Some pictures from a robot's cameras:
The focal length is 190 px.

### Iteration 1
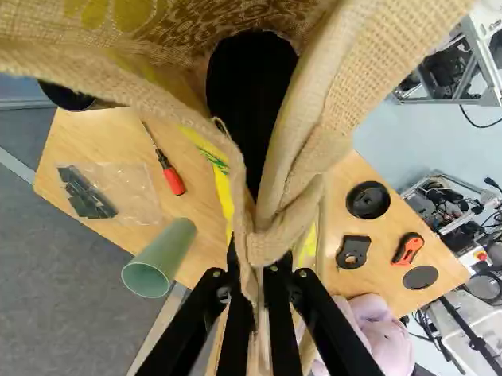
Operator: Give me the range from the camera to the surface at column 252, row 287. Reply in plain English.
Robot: It's about 11.0 centimeters away.
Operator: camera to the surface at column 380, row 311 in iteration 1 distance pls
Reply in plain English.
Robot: I'd estimate 49.2 centimeters.

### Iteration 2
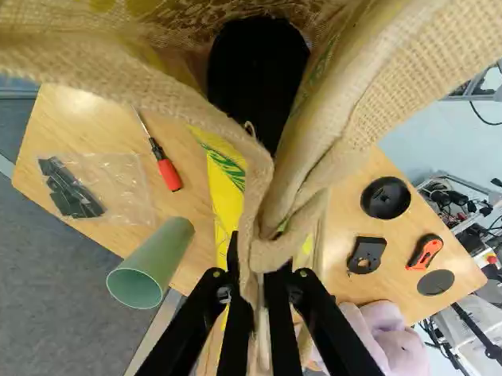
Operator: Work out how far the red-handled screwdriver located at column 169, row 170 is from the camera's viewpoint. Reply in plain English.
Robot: 38.9 centimeters, roughly.

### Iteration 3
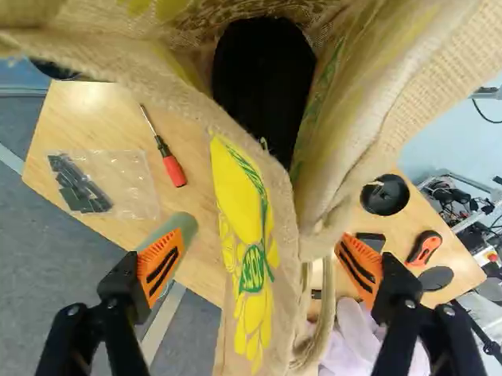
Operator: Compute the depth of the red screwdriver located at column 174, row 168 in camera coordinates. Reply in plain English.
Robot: Its depth is about 40.1 centimeters.
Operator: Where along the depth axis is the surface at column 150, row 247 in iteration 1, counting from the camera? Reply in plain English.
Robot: Maybe 38.0 centimeters.

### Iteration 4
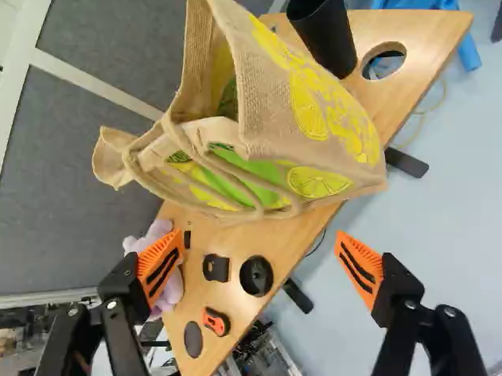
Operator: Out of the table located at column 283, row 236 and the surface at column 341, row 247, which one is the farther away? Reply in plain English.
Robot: I think the table located at column 283, row 236.
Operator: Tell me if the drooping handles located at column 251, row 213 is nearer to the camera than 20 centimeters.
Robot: No.
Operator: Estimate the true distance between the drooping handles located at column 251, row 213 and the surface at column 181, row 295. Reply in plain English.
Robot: Estimated: 41.4 centimeters.
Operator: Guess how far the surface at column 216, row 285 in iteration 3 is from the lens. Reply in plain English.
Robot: 54.3 centimeters or so.
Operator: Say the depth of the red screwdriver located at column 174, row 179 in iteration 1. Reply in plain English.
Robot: I'd say 43.8 centimeters.
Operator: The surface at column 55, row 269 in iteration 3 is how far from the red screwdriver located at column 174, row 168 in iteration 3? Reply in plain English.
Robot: I'd say 35.8 centimeters.
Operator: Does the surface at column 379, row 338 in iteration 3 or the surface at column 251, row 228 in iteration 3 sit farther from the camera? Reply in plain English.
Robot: The surface at column 379, row 338 in iteration 3, it's more distant.
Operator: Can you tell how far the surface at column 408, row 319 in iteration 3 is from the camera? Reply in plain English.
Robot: The camera is 9.0 centimeters from the surface at column 408, row 319 in iteration 3.
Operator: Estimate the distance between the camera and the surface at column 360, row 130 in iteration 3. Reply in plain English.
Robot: The surface at column 360, row 130 in iteration 3 sits about 8.8 centimeters away.
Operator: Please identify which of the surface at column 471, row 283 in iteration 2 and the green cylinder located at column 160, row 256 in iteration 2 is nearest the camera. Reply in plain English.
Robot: Looks like the green cylinder located at column 160, row 256 in iteration 2.
